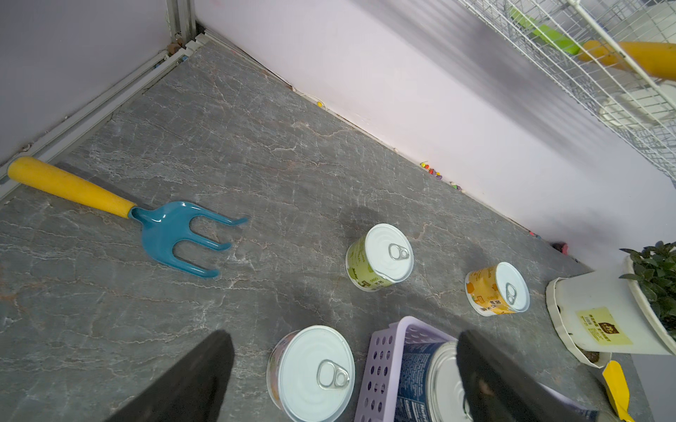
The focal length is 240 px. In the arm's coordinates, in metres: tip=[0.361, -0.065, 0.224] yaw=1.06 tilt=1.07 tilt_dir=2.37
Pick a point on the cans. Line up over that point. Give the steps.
Cans: at (317, 368)
Spot straight below the gripper: (258, 355)
Offset right in the image ≈ 0.047 m
Offset up in the image ≈ -0.012 m
Image right, in the arm's axes = (cos(yaw), sin(yaw)) = (cos(1.06), sin(1.06)) = (0.489, 0.872)
Image up, in the arm's axes = (-sin(yaw), cos(yaw)) = (-0.872, 0.489)
Move = offset right × image right + offset up × image up = 0.047 × (0.489, 0.872) + (-0.012) × (-0.872, 0.489) = (0.033, 0.035) m
New position = tip + move = (0.361, -0.065) + (0.033, 0.035) = (0.394, -0.030) m
Length of the move = √(0.033² + 0.035²) = 0.048 m
Lined up to begin with (within 0.02 m)? 0.048 ≥ 0.02, so no
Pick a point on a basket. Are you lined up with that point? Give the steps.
Basket: at (387, 368)
Spot straight below the gripper: (258, 355)
Offset right in the image ≈ 0.115 m
Offset up in the image ≈ -0.012 m
Image right, in the arm's axes = (cos(yaw), sin(yaw)) = (cos(1.06), sin(1.06)) = (0.489, 0.872)
Image up, in the arm's axes = (-sin(yaw), cos(yaw)) = (-0.872, 0.489)
Move = offset right × image right + offset up × image up = 0.115 × (0.489, 0.872) + (-0.012) × (-0.872, 0.489) = (0.067, 0.094) m
New position = tip + move = (0.361, -0.065) + (0.067, 0.094) = (0.428, 0.029) m
Length of the move = √(0.067² + 0.094²) = 0.115 m
Lined up (within 0.02 m)? 0.115 ≥ 0.02, so no
